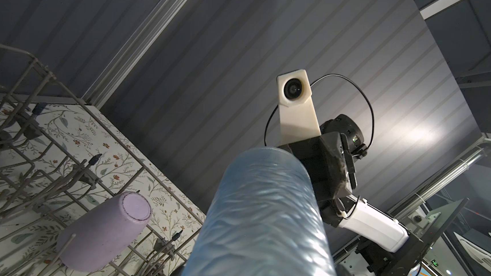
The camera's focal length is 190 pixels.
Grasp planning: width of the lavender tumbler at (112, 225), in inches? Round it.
Maybe 3 inches.
